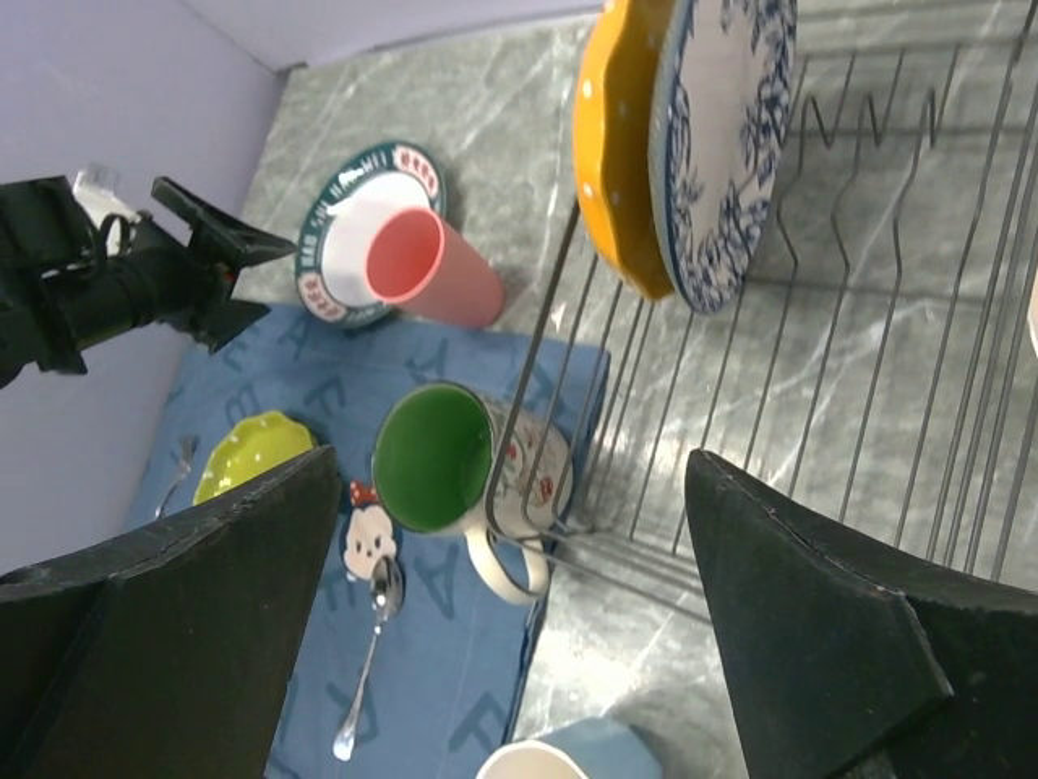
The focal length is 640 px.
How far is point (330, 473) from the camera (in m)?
0.145
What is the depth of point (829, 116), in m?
0.452
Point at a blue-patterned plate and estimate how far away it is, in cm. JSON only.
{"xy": [722, 96], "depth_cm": 36.9}
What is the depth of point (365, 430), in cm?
59.4
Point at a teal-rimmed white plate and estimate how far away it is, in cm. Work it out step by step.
Pixel: (394, 174)
Opposite edges: (318, 315), (415, 144)
Apparent span = sqrt((415 - 318)^2 + (315 - 144)^2) = 197 px
True span: about 19.8 cm
Distance = focal length * true span / apparent span = 640 * 19.8 / 197 = 64.3 cm
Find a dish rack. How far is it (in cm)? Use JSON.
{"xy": [866, 374], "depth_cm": 40.0}
